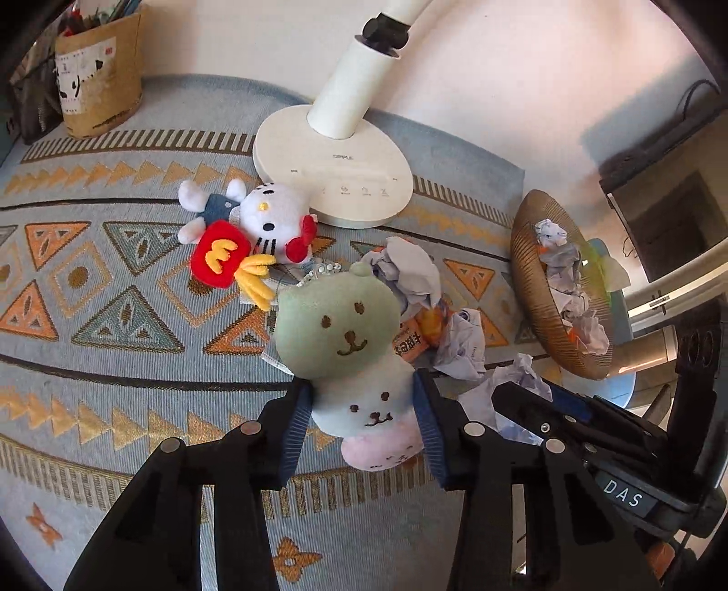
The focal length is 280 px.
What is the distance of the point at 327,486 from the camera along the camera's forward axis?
0.505 ft

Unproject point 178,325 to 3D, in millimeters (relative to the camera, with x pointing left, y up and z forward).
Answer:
(113, -14, 146)

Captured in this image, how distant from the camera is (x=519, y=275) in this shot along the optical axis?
0.268 m

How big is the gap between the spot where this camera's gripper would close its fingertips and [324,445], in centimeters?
7.0

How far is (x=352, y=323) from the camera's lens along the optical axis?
9.9 cm

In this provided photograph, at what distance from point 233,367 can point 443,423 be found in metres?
0.128

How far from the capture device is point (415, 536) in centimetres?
16.3

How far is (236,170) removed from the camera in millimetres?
196

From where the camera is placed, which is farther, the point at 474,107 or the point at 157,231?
the point at 474,107

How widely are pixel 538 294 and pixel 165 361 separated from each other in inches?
12.37

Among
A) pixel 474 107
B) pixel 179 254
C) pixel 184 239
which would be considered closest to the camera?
pixel 184 239

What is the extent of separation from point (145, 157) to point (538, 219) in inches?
19.16

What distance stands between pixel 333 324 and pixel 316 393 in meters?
0.033

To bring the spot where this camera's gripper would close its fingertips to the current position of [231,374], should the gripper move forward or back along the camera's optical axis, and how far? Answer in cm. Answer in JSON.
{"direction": "forward", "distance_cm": 2.2}

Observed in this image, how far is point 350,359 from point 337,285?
2.8 cm

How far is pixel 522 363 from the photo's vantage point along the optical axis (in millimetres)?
155

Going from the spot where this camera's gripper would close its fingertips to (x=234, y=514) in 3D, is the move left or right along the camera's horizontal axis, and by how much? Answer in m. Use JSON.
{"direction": "left", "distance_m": 0.028}

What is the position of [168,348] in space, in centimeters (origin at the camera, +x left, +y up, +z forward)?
(11.7, -2.8, 13.9)

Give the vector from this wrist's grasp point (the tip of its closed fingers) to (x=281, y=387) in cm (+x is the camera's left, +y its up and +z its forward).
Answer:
(5.0, -1.8, 3.4)

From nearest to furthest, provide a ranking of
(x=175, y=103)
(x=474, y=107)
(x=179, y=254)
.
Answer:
(x=179, y=254) < (x=175, y=103) < (x=474, y=107)

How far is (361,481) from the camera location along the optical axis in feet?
0.539

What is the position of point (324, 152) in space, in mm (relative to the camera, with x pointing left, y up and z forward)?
(33, 135, 222)

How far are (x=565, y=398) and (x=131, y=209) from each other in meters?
0.335

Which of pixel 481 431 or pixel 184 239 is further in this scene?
pixel 184 239

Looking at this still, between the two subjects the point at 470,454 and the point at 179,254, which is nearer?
the point at 470,454

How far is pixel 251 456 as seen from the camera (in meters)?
0.067

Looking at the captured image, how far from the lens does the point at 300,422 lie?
0.092 meters
